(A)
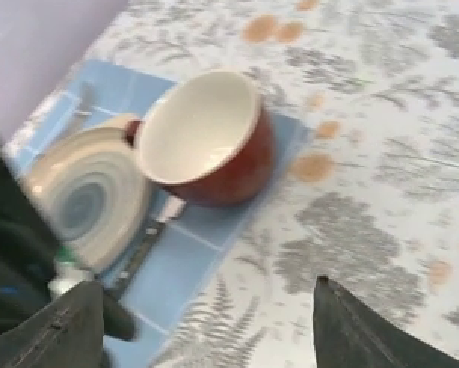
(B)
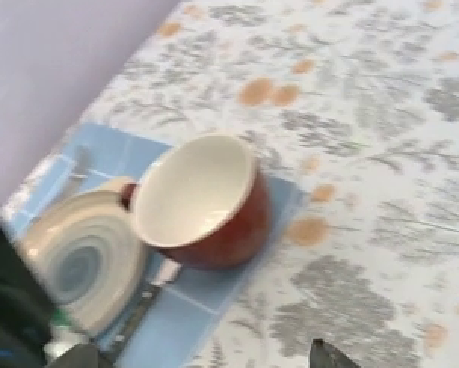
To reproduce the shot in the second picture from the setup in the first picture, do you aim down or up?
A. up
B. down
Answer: A.
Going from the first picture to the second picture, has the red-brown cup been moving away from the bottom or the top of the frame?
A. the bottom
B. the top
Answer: B.
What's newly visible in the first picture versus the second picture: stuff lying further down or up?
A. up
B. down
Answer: B.
